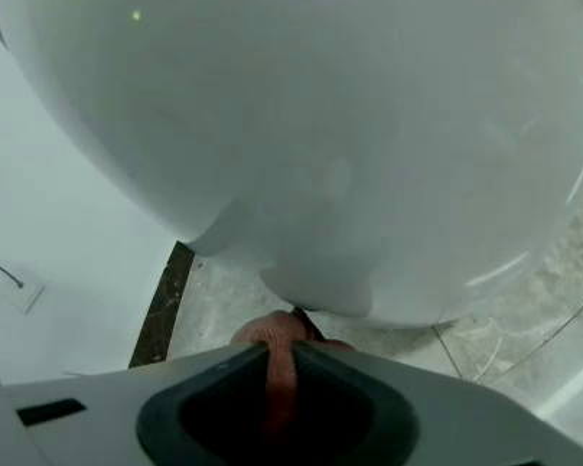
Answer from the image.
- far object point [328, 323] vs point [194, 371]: point [328, 323]
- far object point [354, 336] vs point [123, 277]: point [123, 277]
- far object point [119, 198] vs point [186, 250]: point [186, 250]
